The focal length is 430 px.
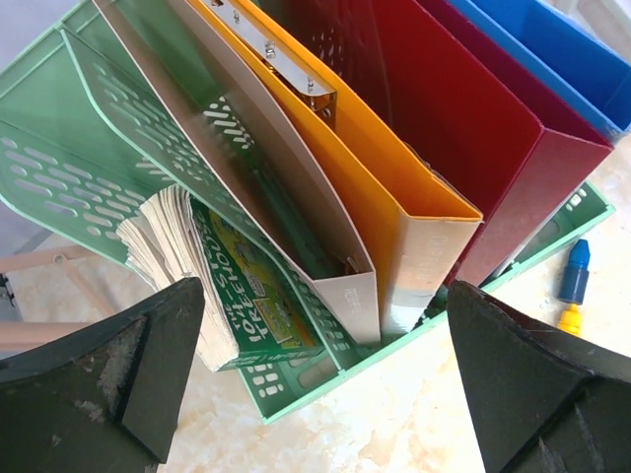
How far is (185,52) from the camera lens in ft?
1.04

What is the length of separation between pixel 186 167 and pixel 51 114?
4.21 inches

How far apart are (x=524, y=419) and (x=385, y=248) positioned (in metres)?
0.09

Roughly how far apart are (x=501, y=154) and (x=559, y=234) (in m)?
0.30

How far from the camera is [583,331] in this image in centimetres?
37.4

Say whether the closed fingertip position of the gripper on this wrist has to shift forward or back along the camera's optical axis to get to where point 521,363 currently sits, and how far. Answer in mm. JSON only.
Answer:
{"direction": "back", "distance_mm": 56}

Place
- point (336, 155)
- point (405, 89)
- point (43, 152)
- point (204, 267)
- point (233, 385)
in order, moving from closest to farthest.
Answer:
point (336, 155), point (405, 89), point (204, 267), point (43, 152), point (233, 385)

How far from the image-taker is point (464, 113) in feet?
0.50

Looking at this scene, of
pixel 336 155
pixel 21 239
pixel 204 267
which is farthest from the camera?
pixel 21 239

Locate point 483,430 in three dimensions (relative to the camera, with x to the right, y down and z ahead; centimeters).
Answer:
(4.6, 5.3, 11.4)

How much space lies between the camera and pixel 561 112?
4.71 inches

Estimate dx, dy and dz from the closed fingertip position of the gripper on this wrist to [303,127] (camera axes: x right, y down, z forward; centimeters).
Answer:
(-0.7, -6.0, 0.9)

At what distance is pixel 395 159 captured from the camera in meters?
0.14

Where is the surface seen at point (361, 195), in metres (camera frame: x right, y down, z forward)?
(0.016, -0.015, 0.153)

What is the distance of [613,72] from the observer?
11.4cm

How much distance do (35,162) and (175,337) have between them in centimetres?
24.7

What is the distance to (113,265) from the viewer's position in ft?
1.81

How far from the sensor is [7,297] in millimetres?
638

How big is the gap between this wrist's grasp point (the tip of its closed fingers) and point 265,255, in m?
0.27

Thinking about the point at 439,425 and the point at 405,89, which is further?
the point at 439,425

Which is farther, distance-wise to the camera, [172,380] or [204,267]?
[204,267]

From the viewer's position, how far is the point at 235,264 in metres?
0.33

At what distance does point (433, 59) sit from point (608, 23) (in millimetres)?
341

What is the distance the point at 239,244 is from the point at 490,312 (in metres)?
0.28

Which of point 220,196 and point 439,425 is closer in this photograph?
point 220,196

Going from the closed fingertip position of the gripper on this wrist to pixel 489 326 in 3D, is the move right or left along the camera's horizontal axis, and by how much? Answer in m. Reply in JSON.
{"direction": "right", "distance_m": 0.043}

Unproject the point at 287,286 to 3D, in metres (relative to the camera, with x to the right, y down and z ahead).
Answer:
(-0.028, 0.049, 0.422)
